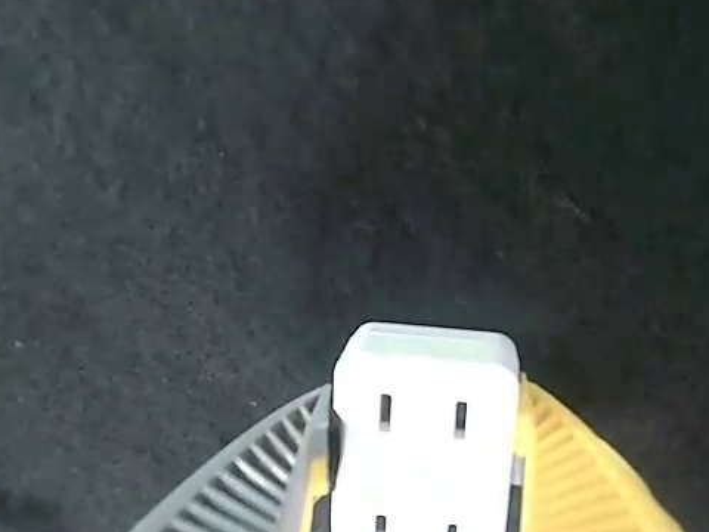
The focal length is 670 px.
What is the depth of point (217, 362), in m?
0.13
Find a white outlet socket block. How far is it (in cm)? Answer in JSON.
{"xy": [426, 398], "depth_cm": 10.7}
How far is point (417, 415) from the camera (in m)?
0.11
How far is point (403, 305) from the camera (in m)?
0.12
